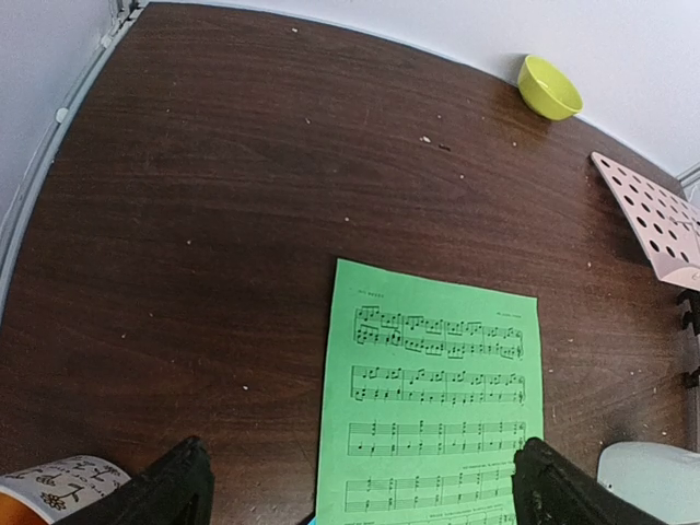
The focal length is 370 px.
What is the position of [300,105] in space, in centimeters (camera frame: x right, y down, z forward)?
(-5.9, -16.7, 33.9)

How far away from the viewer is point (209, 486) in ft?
0.304

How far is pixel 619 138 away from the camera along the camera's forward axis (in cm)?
57.2

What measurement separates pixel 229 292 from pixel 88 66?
1.022 feet

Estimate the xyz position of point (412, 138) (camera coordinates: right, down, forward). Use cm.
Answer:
(5.6, -14.2, 36.7)

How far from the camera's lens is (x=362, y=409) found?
25.8 centimetres

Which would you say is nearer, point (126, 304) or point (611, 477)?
point (126, 304)

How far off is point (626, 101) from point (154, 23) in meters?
0.749

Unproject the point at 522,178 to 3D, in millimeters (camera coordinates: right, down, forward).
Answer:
(196, -114, 405)

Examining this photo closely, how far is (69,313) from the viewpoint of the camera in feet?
0.695

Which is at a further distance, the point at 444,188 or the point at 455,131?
the point at 455,131

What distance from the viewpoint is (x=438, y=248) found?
32.8 centimetres

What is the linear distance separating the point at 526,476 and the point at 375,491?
187mm

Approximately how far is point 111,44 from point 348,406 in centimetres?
45.3

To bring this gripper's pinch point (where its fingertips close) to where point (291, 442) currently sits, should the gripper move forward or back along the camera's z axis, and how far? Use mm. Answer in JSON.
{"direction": "forward", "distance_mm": 142}

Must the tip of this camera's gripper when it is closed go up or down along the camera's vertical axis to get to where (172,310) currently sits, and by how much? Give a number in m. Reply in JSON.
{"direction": "up", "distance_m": 0.027}

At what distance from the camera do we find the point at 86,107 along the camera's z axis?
266mm

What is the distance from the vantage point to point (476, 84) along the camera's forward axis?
0.447m

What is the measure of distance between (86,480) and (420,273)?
0.939 feet

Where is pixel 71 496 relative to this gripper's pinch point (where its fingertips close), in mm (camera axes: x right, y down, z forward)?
(-134, 50, 19)

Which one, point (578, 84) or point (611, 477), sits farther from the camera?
point (578, 84)

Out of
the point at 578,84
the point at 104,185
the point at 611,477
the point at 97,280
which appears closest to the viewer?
the point at 97,280

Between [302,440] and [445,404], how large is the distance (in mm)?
117

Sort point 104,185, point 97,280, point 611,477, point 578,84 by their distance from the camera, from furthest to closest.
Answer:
point 578,84 > point 611,477 > point 104,185 > point 97,280

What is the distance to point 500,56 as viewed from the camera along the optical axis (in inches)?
18.19

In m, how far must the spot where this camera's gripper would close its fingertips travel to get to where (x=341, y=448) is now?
0.166

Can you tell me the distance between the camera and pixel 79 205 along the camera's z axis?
0.239 meters
